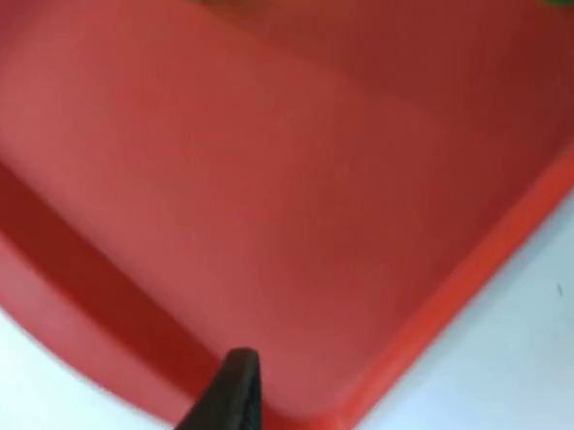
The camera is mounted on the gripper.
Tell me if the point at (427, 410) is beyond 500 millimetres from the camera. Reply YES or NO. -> NO
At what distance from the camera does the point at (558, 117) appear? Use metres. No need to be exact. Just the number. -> 0.23
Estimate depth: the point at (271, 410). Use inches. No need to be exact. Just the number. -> 9
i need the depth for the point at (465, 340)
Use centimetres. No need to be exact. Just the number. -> 23
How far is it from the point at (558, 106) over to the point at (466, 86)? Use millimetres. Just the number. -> 36
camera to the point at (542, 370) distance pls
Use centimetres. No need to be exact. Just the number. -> 23
